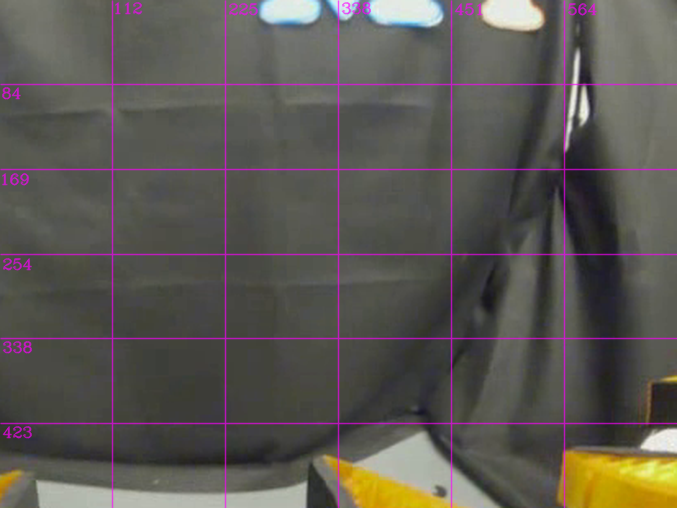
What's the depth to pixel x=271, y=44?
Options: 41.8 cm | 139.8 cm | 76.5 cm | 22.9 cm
76.5 cm

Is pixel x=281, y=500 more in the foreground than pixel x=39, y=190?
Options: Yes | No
No

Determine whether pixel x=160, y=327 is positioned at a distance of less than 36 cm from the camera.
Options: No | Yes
No

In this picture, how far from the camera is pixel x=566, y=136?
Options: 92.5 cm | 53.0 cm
92.5 cm

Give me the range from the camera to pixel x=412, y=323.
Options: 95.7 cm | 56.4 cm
95.7 cm

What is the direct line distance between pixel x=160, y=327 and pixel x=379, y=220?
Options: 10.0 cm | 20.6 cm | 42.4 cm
42.4 cm

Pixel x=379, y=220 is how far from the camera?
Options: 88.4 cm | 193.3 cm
88.4 cm

